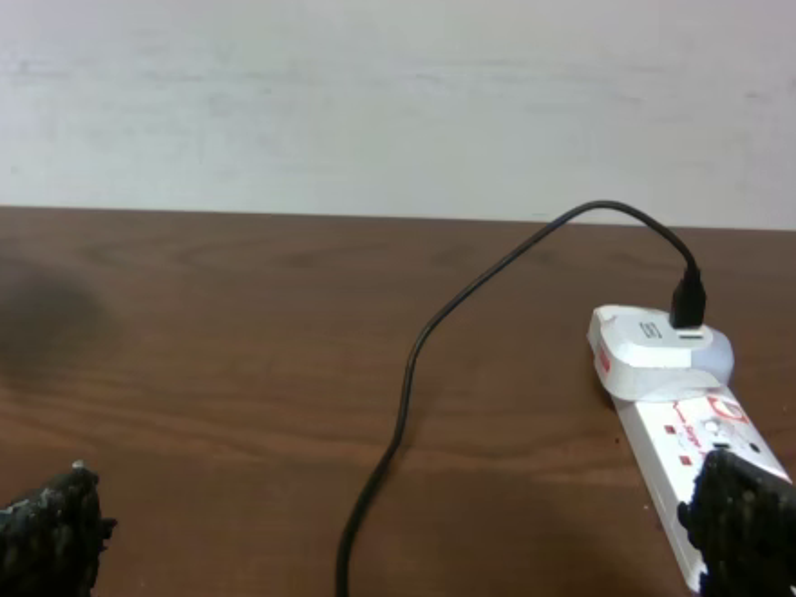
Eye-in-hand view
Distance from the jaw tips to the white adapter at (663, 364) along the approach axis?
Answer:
20.3 cm
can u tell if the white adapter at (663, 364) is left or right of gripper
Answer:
right
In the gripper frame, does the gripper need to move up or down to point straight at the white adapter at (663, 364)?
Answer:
down
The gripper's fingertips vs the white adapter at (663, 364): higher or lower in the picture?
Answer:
lower
